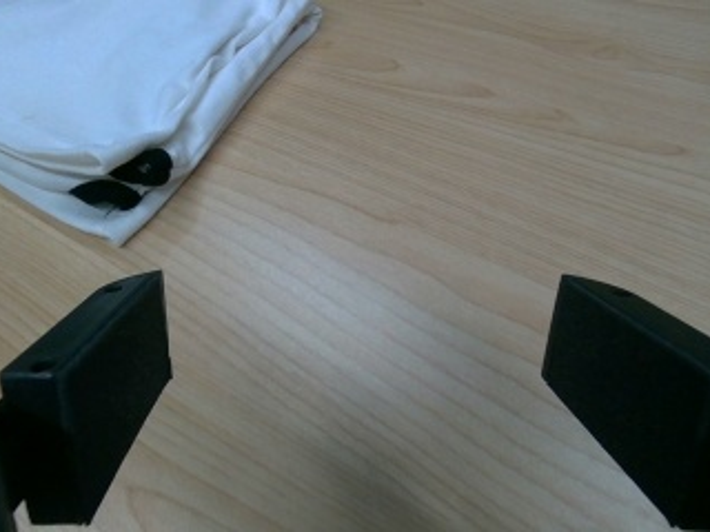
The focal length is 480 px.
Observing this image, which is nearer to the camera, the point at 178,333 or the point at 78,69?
the point at 178,333

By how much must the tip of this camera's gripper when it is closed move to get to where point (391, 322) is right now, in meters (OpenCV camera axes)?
(0.014, 0.011, 0.055)

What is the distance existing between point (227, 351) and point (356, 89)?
15.0cm

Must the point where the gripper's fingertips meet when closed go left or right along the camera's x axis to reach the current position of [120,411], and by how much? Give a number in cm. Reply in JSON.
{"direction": "left", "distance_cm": 3.7}

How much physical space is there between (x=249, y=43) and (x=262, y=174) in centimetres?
7.8

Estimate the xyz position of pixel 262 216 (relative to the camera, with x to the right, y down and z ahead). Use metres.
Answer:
(-0.038, -0.020, 0.195)

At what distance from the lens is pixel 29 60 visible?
0.221 metres

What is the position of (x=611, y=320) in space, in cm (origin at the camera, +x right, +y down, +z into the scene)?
(4.3, 0.9, 8.5)

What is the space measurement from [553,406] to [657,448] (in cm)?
7.8

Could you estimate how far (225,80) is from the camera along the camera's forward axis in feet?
0.722

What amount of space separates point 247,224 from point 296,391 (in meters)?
0.073

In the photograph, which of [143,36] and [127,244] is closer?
[127,244]

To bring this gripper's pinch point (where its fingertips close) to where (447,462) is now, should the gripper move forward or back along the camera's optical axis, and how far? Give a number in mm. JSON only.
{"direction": "forward", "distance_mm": 29}

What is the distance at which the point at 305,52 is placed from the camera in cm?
26.2

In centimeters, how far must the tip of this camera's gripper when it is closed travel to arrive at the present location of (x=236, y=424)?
6.4

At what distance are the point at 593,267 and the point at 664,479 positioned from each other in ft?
0.385

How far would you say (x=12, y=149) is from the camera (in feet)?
0.607

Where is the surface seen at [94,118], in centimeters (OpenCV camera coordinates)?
(-11.4, -6.5, 20.0)

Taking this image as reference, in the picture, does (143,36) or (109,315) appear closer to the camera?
(109,315)

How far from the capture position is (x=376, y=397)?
5.99 inches

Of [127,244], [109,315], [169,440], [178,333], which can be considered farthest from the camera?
[127,244]

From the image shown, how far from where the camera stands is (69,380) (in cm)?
6.1

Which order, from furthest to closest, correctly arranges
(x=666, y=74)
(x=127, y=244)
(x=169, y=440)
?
(x=666, y=74)
(x=127, y=244)
(x=169, y=440)

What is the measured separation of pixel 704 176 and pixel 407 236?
0.407ft

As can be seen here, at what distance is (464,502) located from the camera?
136mm

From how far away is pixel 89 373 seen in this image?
0.066 metres

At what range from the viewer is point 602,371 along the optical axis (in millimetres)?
87
